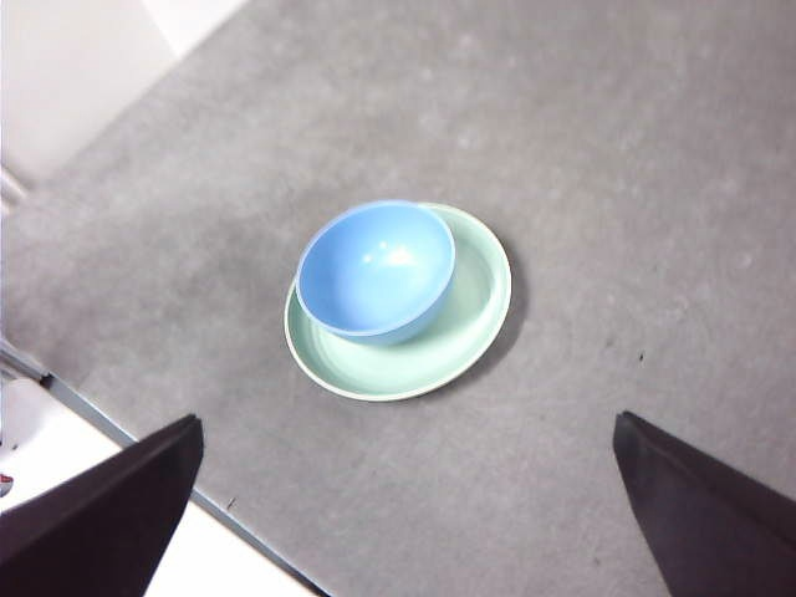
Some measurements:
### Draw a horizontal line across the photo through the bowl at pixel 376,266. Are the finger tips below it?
Yes.

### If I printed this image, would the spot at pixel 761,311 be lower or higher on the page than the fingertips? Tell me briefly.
The spot at pixel 761,311 is higher in the image.

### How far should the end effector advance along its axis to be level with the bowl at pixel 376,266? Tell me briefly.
Estimated 0.378 m.

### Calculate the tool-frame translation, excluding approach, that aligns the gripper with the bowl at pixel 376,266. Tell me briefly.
Shift 0.029 m to the left and 0.086 m down.

